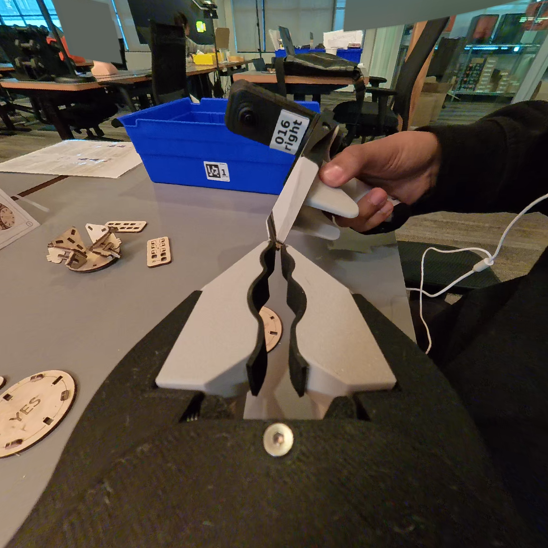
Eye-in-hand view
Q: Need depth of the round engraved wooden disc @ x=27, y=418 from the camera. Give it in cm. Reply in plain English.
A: The camera sees the round engraved wooden disc @ x=27, y=418 at a depth of 16.9 cm.
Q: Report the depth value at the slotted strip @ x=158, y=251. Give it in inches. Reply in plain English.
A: The z-distance from the camera to the slotted strip @ x=158, y=251 is 11.8 in.
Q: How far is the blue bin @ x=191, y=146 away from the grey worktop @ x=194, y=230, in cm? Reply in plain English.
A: The vector from the blue bin @ x=191, y=146 to the grey worktop @ x=194, y=230 has a length of 14.5 cm.
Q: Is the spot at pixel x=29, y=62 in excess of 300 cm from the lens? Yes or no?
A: No.
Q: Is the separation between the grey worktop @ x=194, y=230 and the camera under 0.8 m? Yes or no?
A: Yes.
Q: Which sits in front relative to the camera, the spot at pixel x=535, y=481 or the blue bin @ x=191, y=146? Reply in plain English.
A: Looking at the spot at pixel x=535, y=481 and the blue bin @ x=191, y=146, the camera sits closer to the spot at pixel x=535, y=481.
